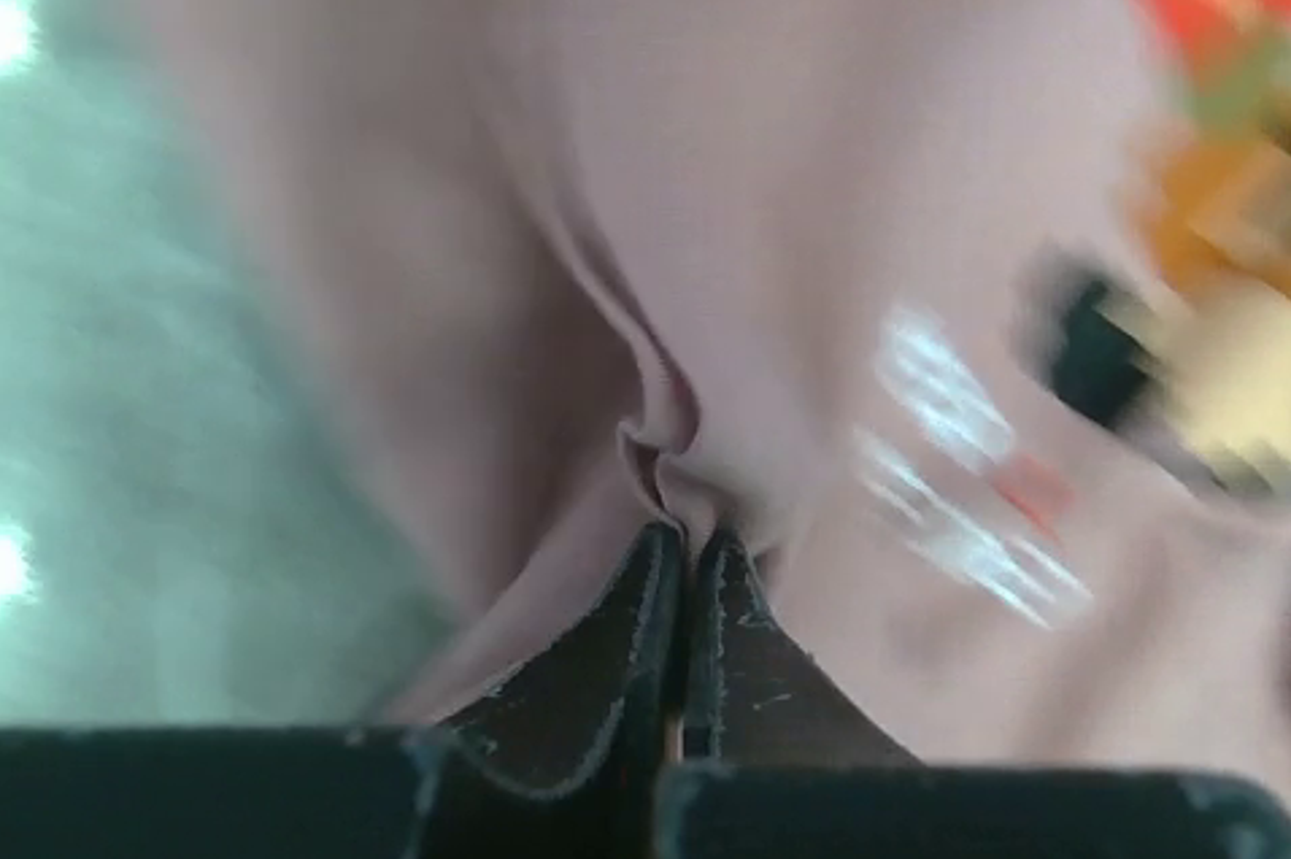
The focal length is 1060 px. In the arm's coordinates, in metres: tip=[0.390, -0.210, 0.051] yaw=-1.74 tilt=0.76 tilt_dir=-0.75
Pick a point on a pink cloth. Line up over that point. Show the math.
Pink cloth: pixel (622, 98)
Where the gripper would land: (634, 500)
Gap right in the picture ≈ 0.004 m
Gap up in the picture ≈ 0.062 m
Picture right, in the arm's axes = (cos(yaw), sin(yaw)) = (cos(-1.74), sin(-1.74)) = (-0.168, -0.986)
Picture up, in the arm's axes = (-sin(yaw), cos(yaw)) = (0.986, -0.168)
Move = gap right · picture right + gap up · picture up = 0.004 · (-0.168, -0.986) + 0.062 · (0.986, -0.168) = (0.060, -0.014) m
New position = tip + move = (0.390, -0.210) + (0.060, -0.014) = (0.450, -0.224) m
Distance to move = √(0.060² + (-0.014)²) = 0.062 m
Lined up already (within 0.02 m)? 0.062 ≥ 0.02, so no
